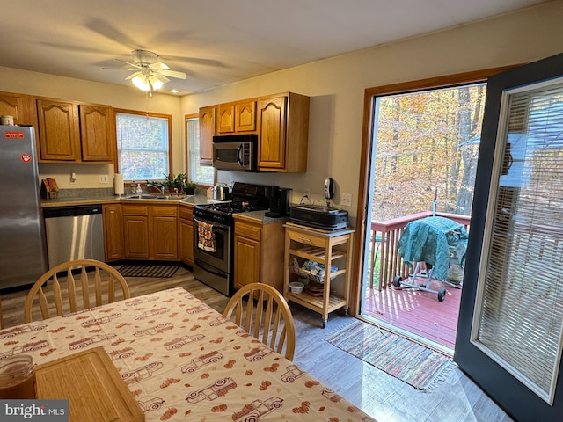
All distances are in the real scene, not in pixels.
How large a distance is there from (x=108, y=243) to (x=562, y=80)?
472cm

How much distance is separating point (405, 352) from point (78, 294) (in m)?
3.26

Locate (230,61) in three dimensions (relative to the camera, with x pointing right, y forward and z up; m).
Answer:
(-0.53, 3.38, 1.56)

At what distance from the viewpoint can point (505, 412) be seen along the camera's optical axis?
1987 mm

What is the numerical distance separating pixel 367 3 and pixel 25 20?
253 centimetres

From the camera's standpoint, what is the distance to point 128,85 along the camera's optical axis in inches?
186

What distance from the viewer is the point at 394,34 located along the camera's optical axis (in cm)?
255

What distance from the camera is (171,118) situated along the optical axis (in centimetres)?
531

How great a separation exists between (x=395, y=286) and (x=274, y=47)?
303cm

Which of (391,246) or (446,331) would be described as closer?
(446,331)

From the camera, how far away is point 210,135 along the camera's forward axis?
166 inches

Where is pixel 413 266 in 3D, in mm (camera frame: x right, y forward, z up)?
(1687, 4180, -716)

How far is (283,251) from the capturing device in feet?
11.2

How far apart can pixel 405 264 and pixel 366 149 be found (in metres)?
2.00

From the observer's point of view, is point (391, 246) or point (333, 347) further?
point (391, 246)

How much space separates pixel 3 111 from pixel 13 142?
0.61 m

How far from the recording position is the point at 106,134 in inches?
173

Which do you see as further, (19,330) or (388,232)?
(388,232)

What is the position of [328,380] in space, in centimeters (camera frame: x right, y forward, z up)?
(33, 226, -117)

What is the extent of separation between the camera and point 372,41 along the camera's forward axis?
2.73 meters

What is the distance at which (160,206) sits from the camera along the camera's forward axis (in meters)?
4.43

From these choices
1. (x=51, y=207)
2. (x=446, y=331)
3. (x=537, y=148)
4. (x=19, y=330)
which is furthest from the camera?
(x=51, y=207)

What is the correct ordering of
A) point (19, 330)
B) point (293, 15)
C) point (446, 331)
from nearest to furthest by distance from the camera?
point (19, 330) < point (293, 15) < point (446, 331)
